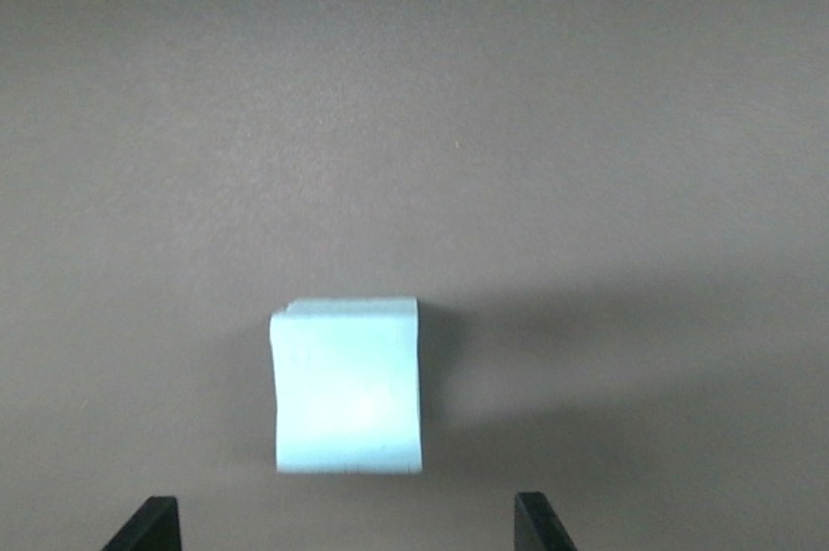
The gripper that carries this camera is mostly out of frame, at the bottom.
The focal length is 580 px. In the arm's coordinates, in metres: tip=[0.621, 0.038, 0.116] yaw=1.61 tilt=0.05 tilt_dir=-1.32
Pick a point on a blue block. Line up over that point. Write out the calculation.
Blue block: at (347, 387)
Going straight down, the gripper lands at: (368, 453)
Gap right in the image ~ -0.008 m
Gap up in the image ~ 0.027 m
Image right, in the arm's axes = (cos(yaw), sin(yaw)) = (cos(1.61), sin(1.61)) = (-0.039, 0.999)
Image up, in the arm's axes = (-sin(yaw), cos(yaw)) = (-0.999, -0.039)
Move = gap right * image right + gap up * image up = -0.008 * (-0.039, 0.999) + 0.027 * (-0.999, -0.039) = (-0.027, -0.009) m
Goal = tip + move = (0.621, 0.038) + (-0.027, -0.009) = (0.594, 0.029) m
Length of the move = sqrt((-0.027)**2 + (-0.009)**2) = 0.028 m
Lined up to begin with (within 0.02 m)? 0.028 >= 0.02, so no
